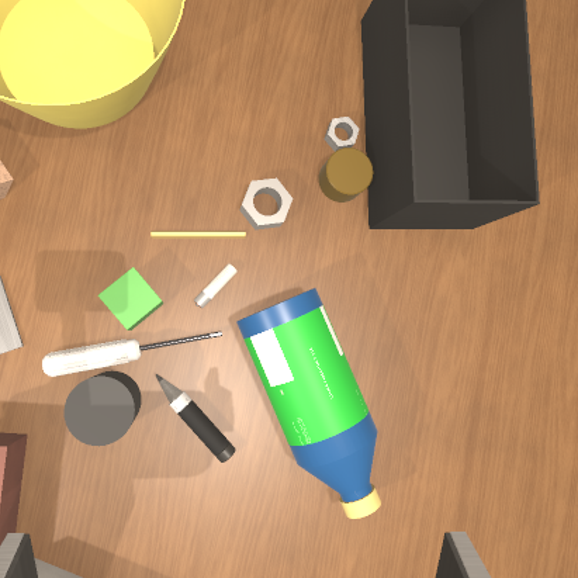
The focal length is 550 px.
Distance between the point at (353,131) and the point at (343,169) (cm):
5 centimetres
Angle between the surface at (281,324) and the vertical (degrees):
77 deg
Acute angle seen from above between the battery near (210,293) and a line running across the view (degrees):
47 deg
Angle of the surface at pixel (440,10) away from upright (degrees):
0 deg
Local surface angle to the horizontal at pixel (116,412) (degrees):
0 deg
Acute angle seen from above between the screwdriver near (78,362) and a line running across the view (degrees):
11 deg
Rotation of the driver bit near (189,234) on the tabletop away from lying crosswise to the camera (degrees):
2 deg
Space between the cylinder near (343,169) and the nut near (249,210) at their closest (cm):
3 centimetres
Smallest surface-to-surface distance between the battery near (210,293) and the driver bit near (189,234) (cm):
2 centimetres
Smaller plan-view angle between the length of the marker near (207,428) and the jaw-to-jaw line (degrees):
48 deg
